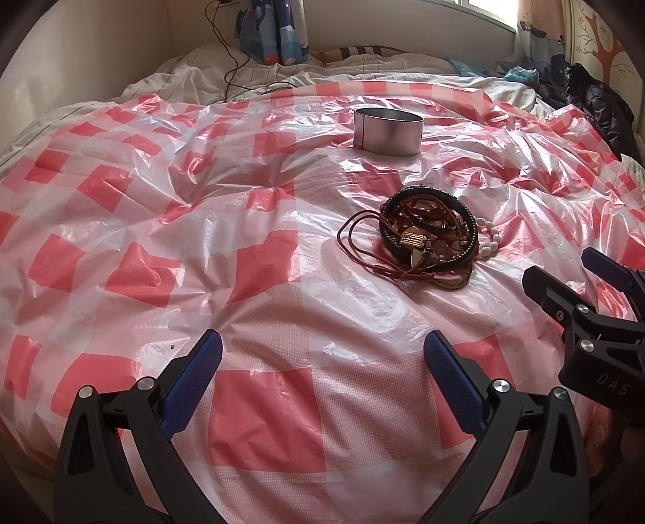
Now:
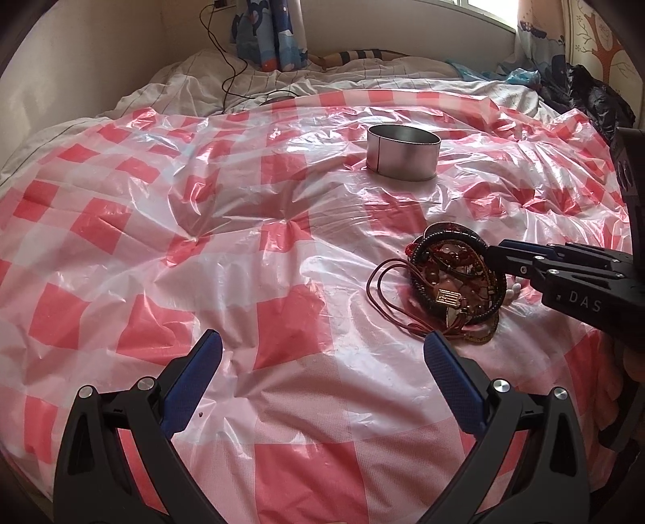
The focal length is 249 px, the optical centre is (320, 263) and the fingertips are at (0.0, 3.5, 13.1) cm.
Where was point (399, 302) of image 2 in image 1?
[369, 249]
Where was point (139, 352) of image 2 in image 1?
[125, 290]
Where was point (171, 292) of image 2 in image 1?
[162, 244]
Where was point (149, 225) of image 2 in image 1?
[149, 190]
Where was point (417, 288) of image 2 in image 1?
[385, 236]
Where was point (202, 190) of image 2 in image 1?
[199, 163]
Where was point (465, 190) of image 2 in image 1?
[445, 162]
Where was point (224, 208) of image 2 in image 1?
[218, 177]
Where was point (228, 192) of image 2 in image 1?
[223, 163]
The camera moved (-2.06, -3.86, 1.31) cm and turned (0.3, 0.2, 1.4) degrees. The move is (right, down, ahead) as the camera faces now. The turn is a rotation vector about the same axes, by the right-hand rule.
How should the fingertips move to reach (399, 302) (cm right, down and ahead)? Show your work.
Same point in image 1: (369, 249)
Lens distortion: small
With the camera's turn undone = (369, 249) rotated by (-0.3, -0.2, -1.4) degrees = (368, 249)
Parallax in y = 249 - 302 = -53 px
Pixels from centre = 249 - 263 = -14 px
Depth = (focal length * move down - pixels from centre * move ahead) / parallax = (249 * (-3.86) - (-14) * 1.31) / (-53) = (-961.14 - (-18.34)) / (-53) = -942.8 / (-53) = 17.8 cm
Right of the camera ≈ 5.9 cm
Down from the camera ≈ 3.0 cm
From the fingertips = (right, down, depth) - fingertips = (5.9, 3.0, 17.8) - (0.0, 3.5, 13.1) = (5.9, -0.5, 4.7) cm
Would closing now pinch that exact spot? no
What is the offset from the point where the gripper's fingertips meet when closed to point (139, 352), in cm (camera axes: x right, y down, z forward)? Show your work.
Same point in image 1: (125, 290)
Lens distortion: too large to triangulate
Depth by eye ≈ 13.4 cm
Right of the camera ≈ -12.9 cm
Down from the camera ≈ 6.4 cm
From the fingertips = (right, down, depth) - fingertips = (-12.9, 6.4, 13.4) - (0.0, 3.5, 13.1) = (-12.9, 2.9, 0.3) cm
Would closing now pinch that exact spot? no
